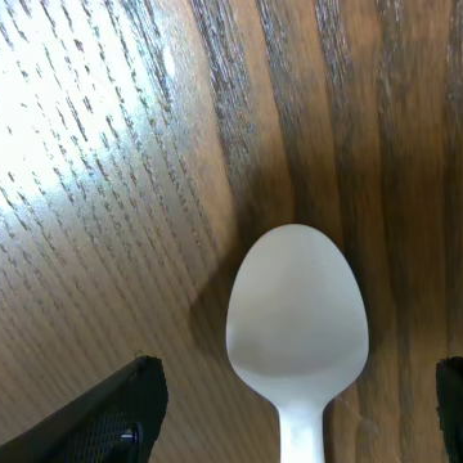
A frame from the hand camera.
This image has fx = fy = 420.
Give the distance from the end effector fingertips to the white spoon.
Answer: 1.4 cm.
